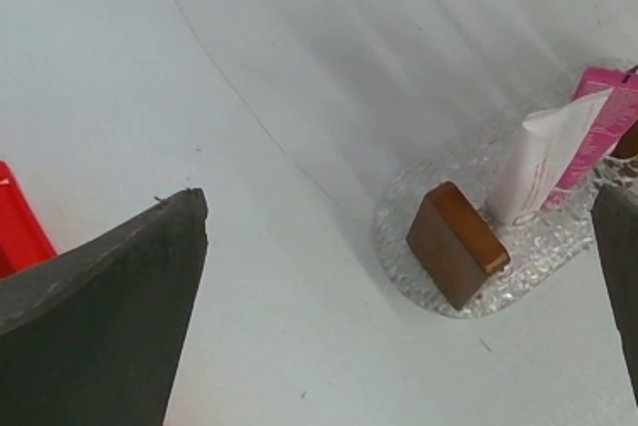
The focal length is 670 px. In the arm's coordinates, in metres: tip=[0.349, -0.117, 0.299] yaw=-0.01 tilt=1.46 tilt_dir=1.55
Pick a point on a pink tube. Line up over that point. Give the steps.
Pink tube: at (635, 94)
Where the gripper would land: (342, 414)
Error right in the picture ≈ 0.141 m
Error up in the picture ≈ 0.135 m
Picture right, in the arm's axes = (cos(yaw), sin(yaw)) = (cos(-0.01), sin(-0.01)) = (1.000, -0.010)
Picture up, in the arm's axes = (-sin(yaw), cos(yaw)) = (0.010, 1.000)
Move = error right · picture right + error up · picture up = 0.141 · (1.000, -0.010) + 0.135 · (0.010, 1.000) = (0.142, 0.134) m
New position = tip + move = (0.349, -0.117) + (0.142, 0.134) = (0.491, 0.017) m
Distance to move = √(0.142² + 0.134²) = 0.195 m
Lined up before moving (within 0.02 m)? 0.195 ≥ 0.02, so no
